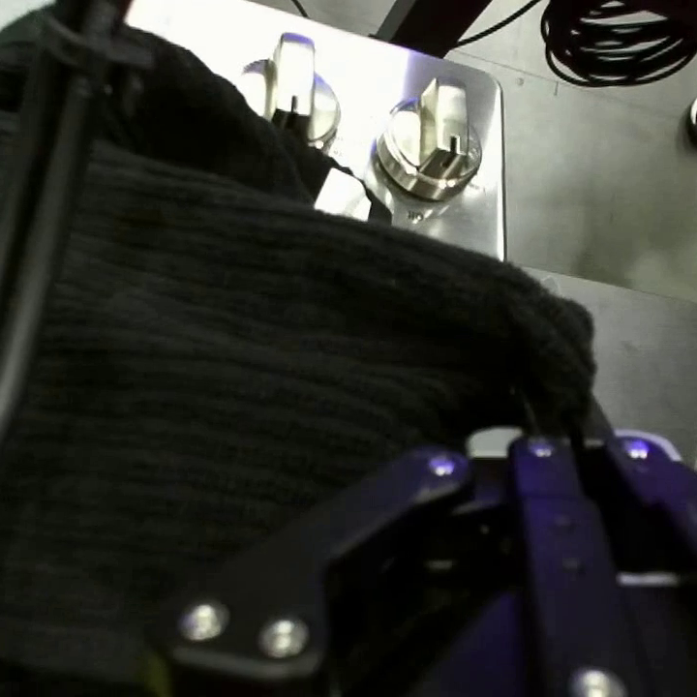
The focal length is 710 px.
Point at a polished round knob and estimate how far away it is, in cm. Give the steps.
Position in the image: (429, 153)
Opposite edges: (404, 103), (465, 185)
Apparent size = √((465 - 404)² + (185 - 103)²) = 102 px
Actual size ≈ 5.0 cm
Distance from the camera = focal length × actual size / apparent size = 710 × 5.0 / 102 = 34.8 cm
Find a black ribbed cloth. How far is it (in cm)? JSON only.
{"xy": [304, 388], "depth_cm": 16.9}
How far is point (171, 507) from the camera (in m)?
0.16
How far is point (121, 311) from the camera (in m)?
0.17
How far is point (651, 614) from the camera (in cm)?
9.0
